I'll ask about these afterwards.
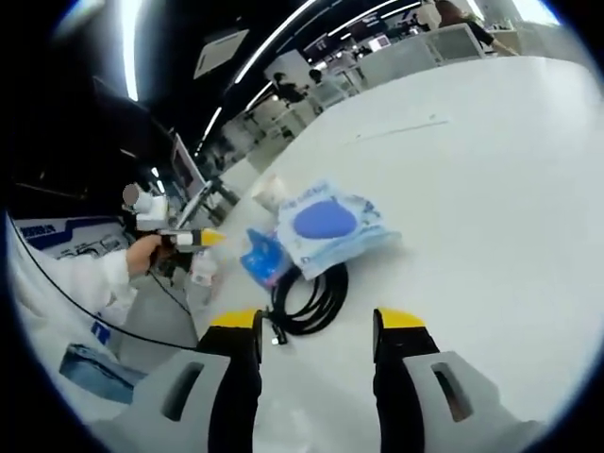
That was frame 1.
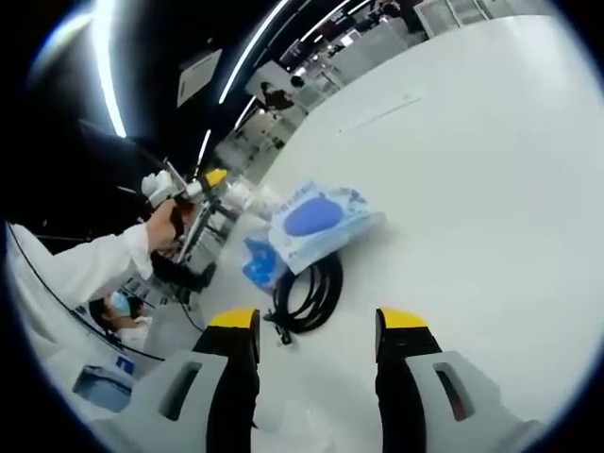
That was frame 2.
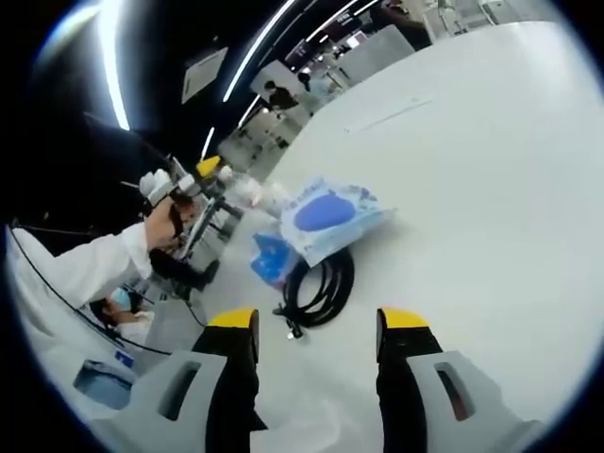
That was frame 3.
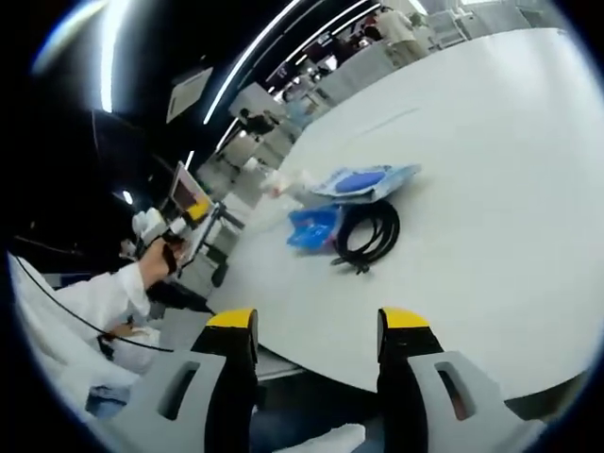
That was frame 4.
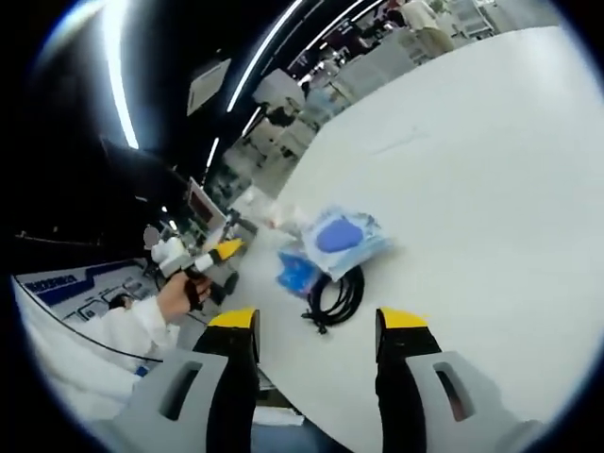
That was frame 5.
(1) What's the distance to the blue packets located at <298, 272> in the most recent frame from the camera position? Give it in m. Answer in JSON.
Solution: {"estimate_m": 0.39}
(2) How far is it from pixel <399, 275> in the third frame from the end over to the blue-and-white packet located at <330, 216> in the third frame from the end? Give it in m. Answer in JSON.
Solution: {"estimate_m": 0.11}
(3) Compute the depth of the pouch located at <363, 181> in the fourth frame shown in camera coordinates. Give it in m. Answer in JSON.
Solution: {"estimate_m": 0.31}
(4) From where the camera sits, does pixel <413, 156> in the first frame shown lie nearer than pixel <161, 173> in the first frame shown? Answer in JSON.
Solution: {"estimate": true}
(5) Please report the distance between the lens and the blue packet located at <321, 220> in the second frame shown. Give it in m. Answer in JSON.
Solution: {"estimate_m": 0.24}
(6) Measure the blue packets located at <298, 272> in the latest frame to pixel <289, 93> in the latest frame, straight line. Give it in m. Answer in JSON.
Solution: {"estimate_m": 4.37}
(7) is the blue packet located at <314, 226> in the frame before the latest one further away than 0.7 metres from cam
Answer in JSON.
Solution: {"estimate": false}
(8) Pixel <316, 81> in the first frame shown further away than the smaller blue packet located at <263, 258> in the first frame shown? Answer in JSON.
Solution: {"estimate": true}
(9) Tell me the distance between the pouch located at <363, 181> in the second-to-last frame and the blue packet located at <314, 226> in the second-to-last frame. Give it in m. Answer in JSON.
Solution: {"estimate_m": 0.12}
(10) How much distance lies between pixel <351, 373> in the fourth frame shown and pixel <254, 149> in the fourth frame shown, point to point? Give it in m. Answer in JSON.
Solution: {"estimate_m": 4.93}
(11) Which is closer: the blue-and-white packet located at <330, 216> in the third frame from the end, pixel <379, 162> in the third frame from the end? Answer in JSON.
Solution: {"estimate": "blue-and-white packet located at <330, 216> in the third frame from the end"}
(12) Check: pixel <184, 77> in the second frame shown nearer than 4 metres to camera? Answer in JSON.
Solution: {"estimate": true}
